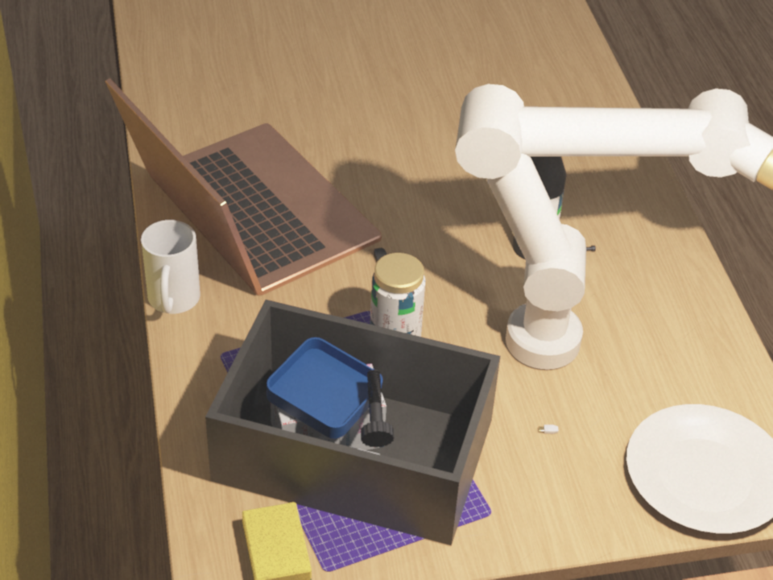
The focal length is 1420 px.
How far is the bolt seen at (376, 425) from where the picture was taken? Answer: 5.3 feet
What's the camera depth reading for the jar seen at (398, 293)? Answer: 5.8 feet
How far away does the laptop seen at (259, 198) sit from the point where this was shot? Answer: 6.8 feet
